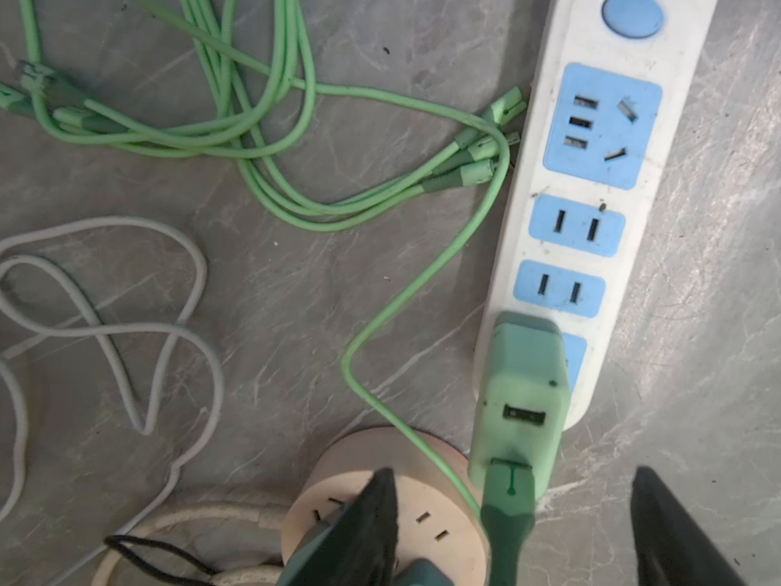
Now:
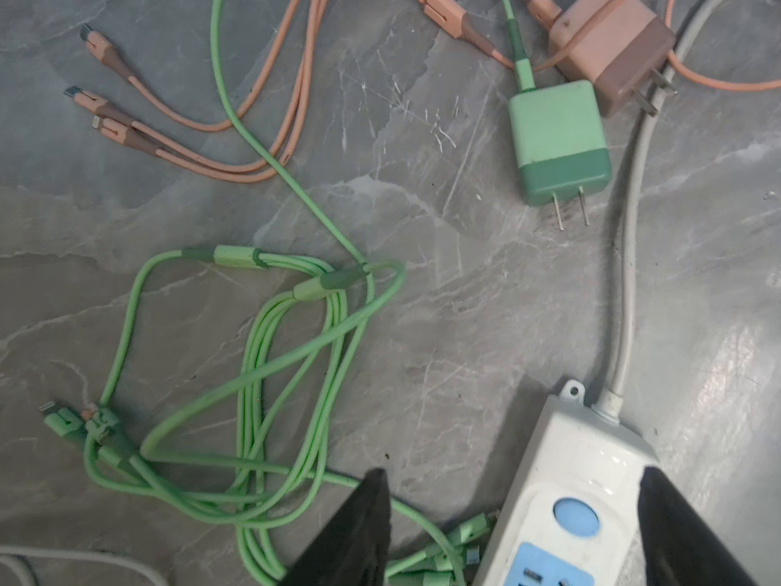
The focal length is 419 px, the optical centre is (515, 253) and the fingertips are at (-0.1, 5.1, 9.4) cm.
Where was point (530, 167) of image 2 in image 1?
out of view
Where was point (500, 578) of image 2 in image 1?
[547, 115]
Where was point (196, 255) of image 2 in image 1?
out of view
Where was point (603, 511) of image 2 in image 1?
out of view
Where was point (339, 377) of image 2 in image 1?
out of view
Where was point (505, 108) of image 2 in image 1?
out of view
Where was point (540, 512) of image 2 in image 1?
[586, 18]
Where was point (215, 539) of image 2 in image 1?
[227, 193]
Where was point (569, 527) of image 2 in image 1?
[625, 29]
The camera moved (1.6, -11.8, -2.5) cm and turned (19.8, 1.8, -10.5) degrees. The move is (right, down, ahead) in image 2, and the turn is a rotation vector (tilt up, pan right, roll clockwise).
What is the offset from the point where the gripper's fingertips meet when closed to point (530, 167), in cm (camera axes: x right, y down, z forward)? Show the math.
In image 1: out of view, so can't triangulate
Depth ≈ 18.8 cm
Right of the camera ≈ 0.7 cm
Down from the camera ≈ -3.6 cm
Offset = (right, down, depth) - fingertips = (0.7, -3.6, 18.8) - (-0.1, 5.1, 9.4) = (0.8, -8.7, 9.4) cm
Between the fingers? no
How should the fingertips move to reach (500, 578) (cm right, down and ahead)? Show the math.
In image 1: (547, 115)
Lens distortion: small, but non-square pixels can throw off triangulation
Depth ≈ 17.6 cm
Right of the camera ≈ -0.6 cm
Down from the camera ≈ 12.8 cm
Offset = (right, down, depth) - fingertips = (-0.6, 12.8, 17.6) - (-0.1, 5.1, 9.4) = (-0.5, 7.7, 8.2) cm
Between the fingers? no
